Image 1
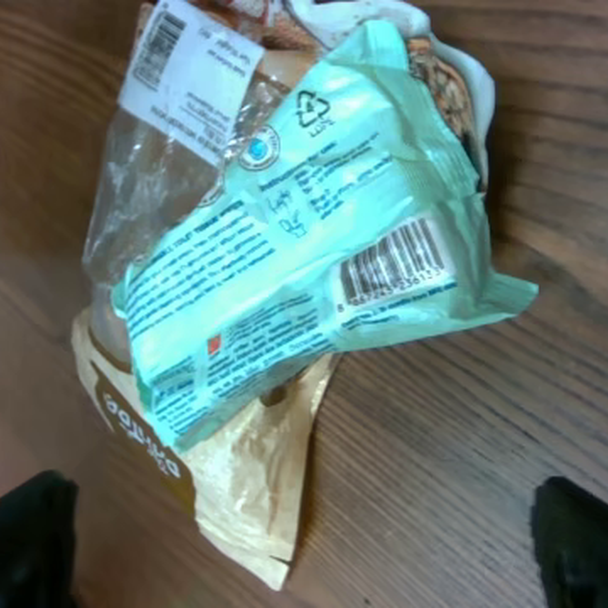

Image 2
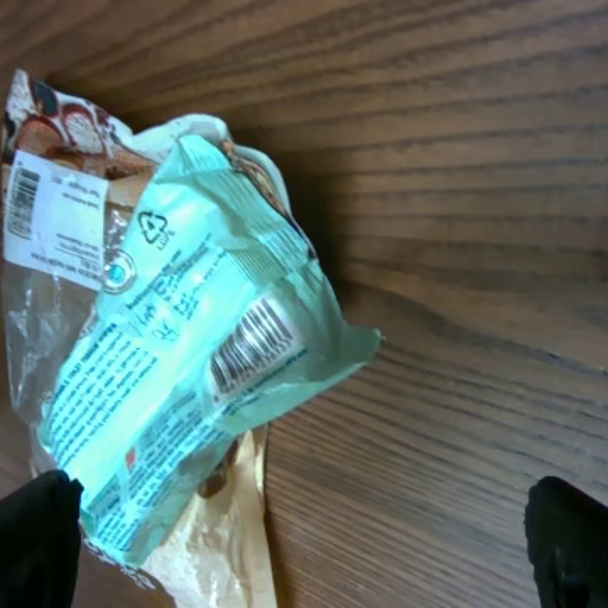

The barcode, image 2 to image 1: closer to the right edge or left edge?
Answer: right edge
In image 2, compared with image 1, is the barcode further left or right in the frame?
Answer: left
